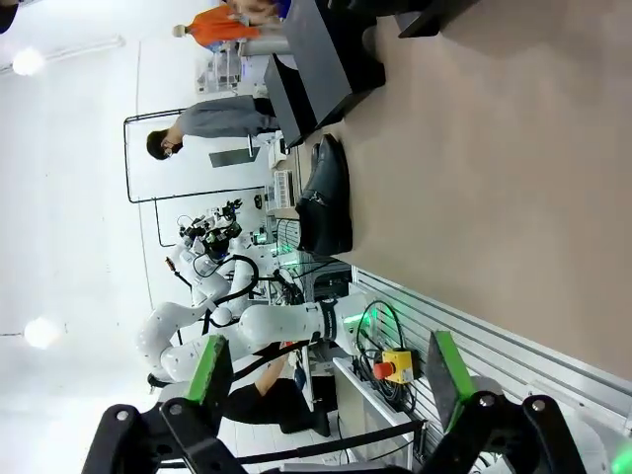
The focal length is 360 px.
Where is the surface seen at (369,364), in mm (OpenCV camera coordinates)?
(153, 349, 990)

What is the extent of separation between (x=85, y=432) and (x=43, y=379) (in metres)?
1.307

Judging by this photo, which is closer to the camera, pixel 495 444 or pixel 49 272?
pixel 495 444

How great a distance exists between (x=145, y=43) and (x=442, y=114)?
604.0 centimetres

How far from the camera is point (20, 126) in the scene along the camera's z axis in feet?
13.281

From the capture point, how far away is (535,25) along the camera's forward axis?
0.757ft

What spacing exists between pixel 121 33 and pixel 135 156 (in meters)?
2.168

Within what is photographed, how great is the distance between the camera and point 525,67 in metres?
0.258

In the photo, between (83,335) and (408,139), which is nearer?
(408,139)

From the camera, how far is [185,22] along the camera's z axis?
4597 millimetres

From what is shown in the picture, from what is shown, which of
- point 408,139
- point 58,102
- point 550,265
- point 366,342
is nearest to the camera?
point 550,265

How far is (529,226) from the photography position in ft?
0.955

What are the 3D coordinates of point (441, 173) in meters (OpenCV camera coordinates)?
(0.156, -0.089, 0.424)

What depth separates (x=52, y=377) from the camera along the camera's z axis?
409.7 centimetres

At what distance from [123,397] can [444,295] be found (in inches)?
213.58

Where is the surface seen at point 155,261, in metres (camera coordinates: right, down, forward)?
(-2.343, 0.243, 4.835)

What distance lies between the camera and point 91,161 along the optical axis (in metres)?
4.514

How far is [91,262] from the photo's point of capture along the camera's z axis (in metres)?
4.499

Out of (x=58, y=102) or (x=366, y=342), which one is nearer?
(x=366, y=342)

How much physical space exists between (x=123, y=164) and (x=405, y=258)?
525.8cm

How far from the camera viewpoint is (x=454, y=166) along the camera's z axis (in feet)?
1.299

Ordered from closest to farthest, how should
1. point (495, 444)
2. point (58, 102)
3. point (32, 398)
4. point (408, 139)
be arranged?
point (495, 444) < point (408, 139) < point (32, 398) < point (58, 102)

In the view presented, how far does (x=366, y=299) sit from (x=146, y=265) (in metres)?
4.544
